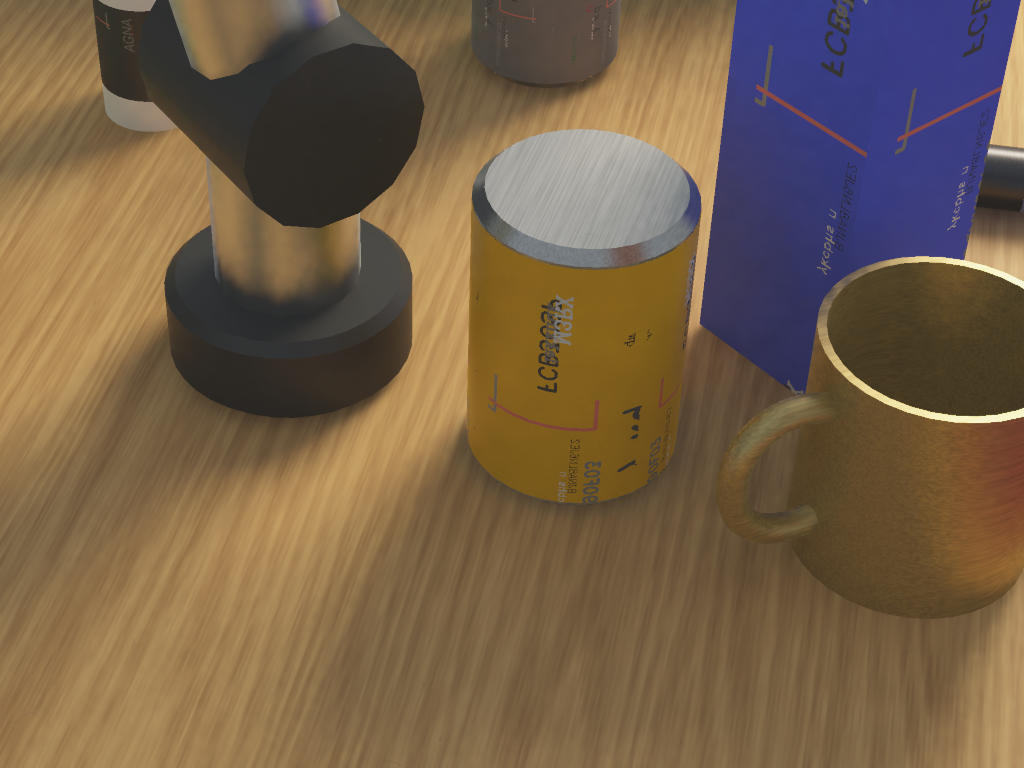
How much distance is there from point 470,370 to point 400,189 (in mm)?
166

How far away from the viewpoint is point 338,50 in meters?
0.655

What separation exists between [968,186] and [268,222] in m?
0.246

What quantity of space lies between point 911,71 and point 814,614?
0.178 metres

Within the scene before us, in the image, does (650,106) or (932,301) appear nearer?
(932,301)

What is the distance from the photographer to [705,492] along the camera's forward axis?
2.359 feet

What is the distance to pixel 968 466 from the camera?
0.633 meters

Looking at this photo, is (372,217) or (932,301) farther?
(372,217)

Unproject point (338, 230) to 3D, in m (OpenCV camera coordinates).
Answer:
(-0.060, -0.053, 0.716)

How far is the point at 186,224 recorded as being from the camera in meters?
0.827

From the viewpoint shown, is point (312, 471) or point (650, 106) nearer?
point (312, 471)

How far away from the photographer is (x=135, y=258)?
2.654ft

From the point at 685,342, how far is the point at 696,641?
10.0cm

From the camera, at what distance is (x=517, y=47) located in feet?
2.929

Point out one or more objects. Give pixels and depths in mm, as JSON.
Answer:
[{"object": "mug", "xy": [891, 464], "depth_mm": 639}]

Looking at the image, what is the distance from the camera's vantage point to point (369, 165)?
0.691m

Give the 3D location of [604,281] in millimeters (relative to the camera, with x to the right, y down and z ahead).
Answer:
(29, -32, 644)

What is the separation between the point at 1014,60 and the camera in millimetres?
940
